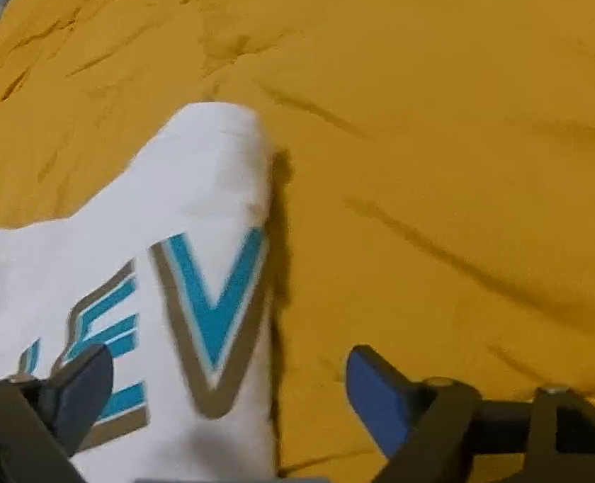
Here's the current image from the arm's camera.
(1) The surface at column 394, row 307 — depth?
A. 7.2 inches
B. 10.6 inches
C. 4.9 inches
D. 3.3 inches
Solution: A
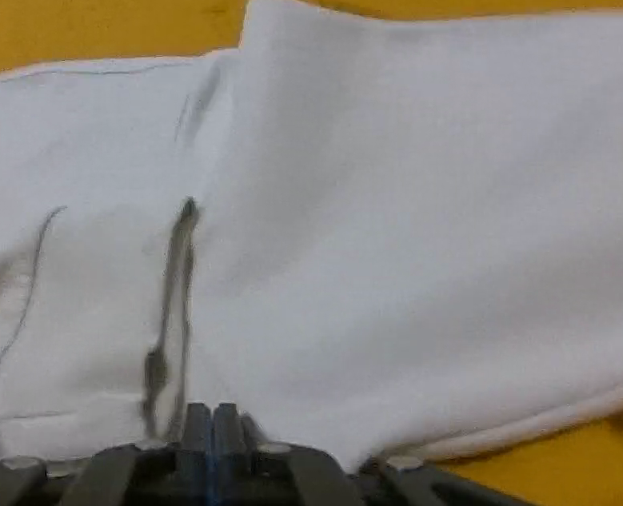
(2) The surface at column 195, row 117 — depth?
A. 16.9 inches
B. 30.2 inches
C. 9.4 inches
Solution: C
